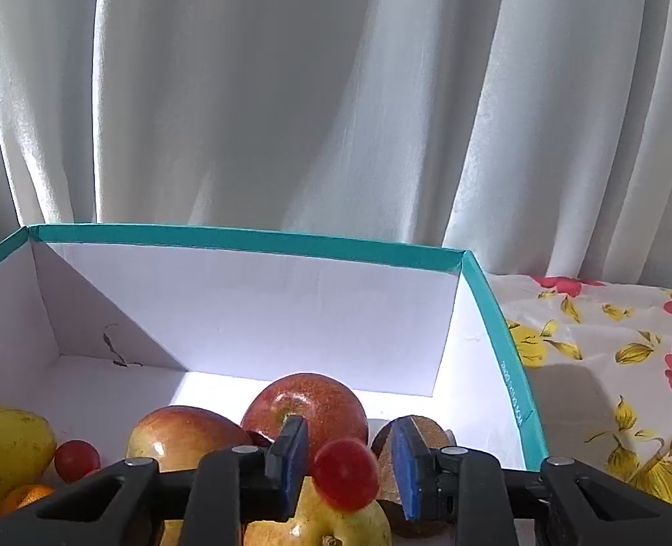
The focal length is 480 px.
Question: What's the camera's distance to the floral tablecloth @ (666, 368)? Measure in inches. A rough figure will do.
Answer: 14

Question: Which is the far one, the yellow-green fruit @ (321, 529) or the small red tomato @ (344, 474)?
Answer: yellow-green fruit

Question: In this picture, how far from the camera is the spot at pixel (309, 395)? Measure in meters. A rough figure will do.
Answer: 0.23

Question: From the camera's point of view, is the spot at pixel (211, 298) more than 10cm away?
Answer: yes

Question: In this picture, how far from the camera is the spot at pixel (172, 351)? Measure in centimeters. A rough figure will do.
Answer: 32

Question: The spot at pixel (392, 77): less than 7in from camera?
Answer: no

